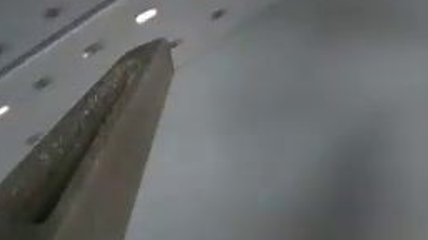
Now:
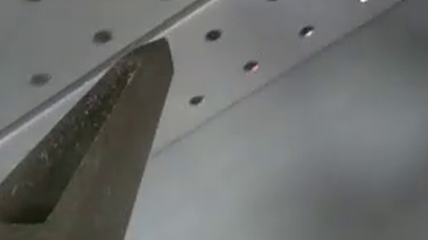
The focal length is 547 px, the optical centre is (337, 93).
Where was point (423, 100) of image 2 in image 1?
[359, 33]
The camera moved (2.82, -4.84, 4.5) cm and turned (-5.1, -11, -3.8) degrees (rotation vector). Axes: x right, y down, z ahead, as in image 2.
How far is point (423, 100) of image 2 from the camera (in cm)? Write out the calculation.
Match in image 1: (359, 33)
Lens distortion: small
Without the rotation = (359, 33) rotated by (5.1, 11, 3.8) degrees = (473, -14)
Disparity in y = -14 - 100 = -114 px
Pixels from centre = -14 - 93 = -107 px
Depth = (focal length * move down - pixels from centre * move ahead) / disparity = (547 * (-4.84) - (-107) * 4.5) / (-114) = (-2647.48 - (-481.5)) / (-114) = -2165.98 / (-114) = 19.0 cm
